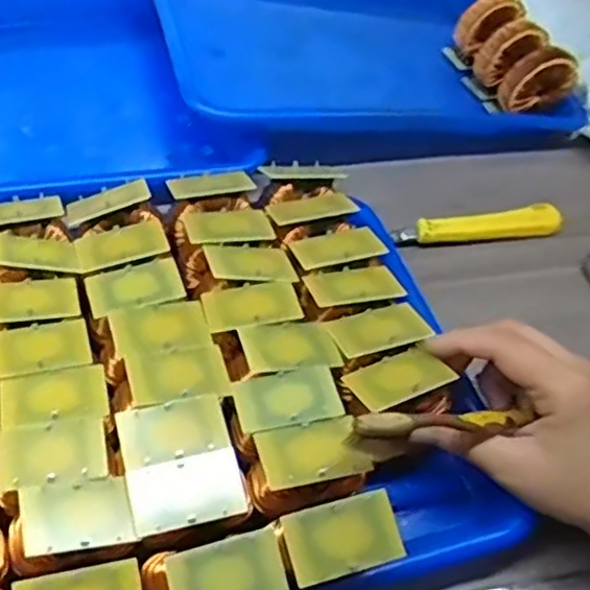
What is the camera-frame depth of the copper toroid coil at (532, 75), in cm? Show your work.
Edges: (496, 102), (577, 62)
Physical size across the line of sight: about 7.1 cm
Apparent size = sqrt((577 - 496)^2 + (102 - 62)^2) = 90 px
Focal length: about 710 px
Distance = focal length * physical size / apparent size = 710 * 7.1 / 90 = 56.0 cm
